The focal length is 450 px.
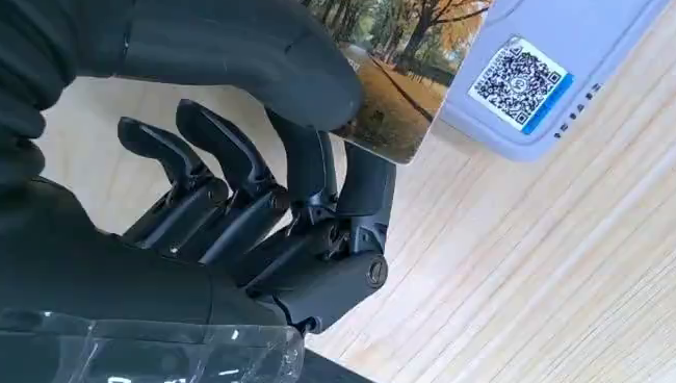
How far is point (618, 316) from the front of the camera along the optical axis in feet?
0.590

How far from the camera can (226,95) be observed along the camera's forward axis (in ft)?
0.559

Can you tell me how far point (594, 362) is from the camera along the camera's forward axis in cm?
18.9

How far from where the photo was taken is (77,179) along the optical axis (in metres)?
0.192

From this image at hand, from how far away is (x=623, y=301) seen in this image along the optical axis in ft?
0.581

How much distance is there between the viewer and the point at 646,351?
7.27 inches

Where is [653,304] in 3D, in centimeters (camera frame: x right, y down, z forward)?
(12.6, 4.5, 17.6)

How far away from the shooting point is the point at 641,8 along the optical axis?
4.67 inches

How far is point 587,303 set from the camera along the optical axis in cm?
17.9

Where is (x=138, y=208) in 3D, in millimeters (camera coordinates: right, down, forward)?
(-86, 7, 196)

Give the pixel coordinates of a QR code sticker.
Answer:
[519, 80]

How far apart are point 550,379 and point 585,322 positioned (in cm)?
3.2

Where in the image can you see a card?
(407, 23)
